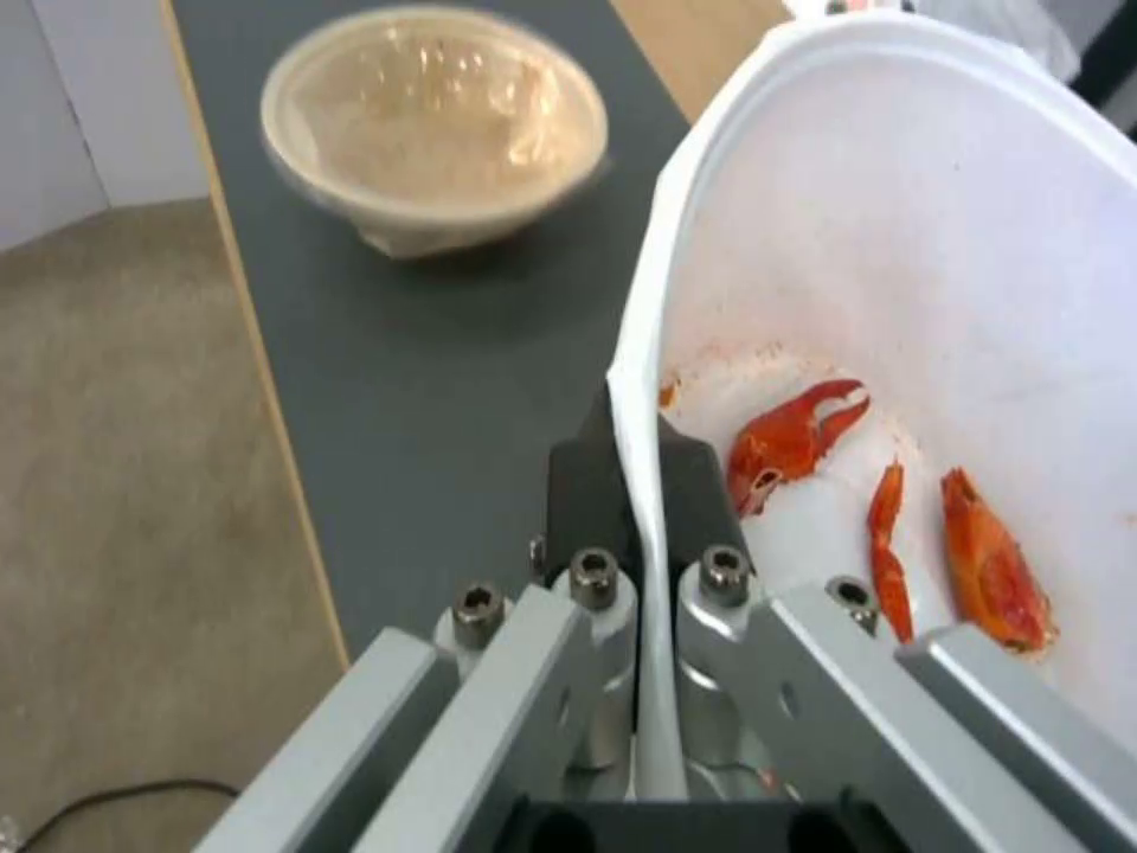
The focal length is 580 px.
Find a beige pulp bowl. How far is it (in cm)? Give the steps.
Pixel: (436, 124)
Edges: (271, 157), (600, 95)
Span in the image = √((600 - 271)² + (157 - 95)²) = 335 px
Actual span ≈ 21.4 cm
Distance = focal length × actual span / span in the image = 580 × 21.4 / 335 = 37.1 cm
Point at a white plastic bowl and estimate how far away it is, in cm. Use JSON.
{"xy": [936, 270], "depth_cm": 19.3}
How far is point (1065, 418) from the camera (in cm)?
18.8
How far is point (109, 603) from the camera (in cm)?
89.6
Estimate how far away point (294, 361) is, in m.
0.340
